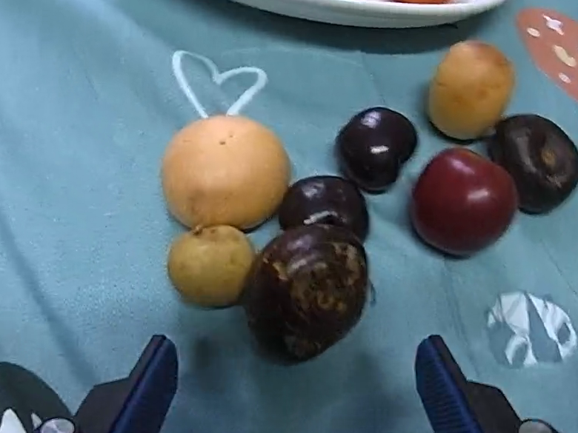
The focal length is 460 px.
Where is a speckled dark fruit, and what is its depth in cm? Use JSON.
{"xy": [307, 291], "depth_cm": 12.6}
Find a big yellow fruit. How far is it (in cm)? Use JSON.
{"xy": [225, 175], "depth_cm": 14.4}
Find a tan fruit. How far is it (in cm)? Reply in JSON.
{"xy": [470, 89], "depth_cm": 16.9}
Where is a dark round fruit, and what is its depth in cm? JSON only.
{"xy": [536, 162], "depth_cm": 17.3}
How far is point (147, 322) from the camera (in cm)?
14.3
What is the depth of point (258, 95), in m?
0.19
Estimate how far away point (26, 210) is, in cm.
15.3
